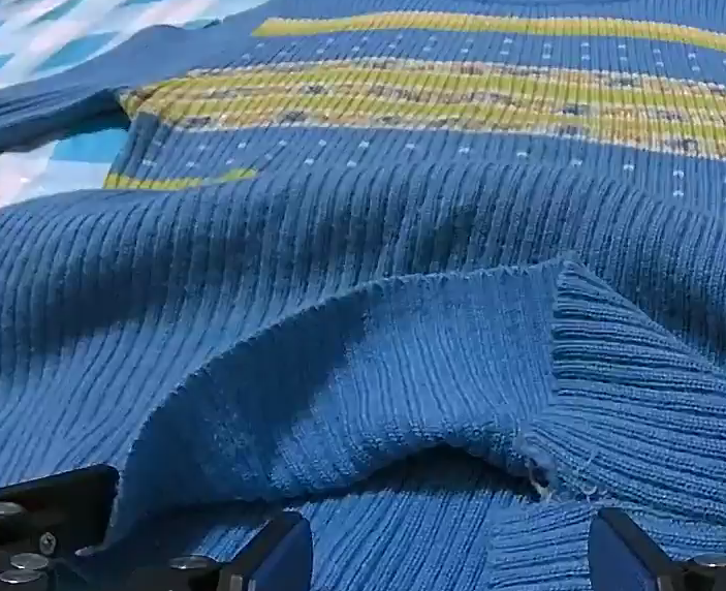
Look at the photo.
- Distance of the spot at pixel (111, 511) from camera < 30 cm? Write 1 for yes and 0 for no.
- 1
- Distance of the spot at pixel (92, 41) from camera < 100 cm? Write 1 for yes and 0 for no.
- 1
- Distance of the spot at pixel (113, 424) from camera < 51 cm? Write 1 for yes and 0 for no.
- 1
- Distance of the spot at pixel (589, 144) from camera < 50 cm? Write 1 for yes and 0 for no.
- 1
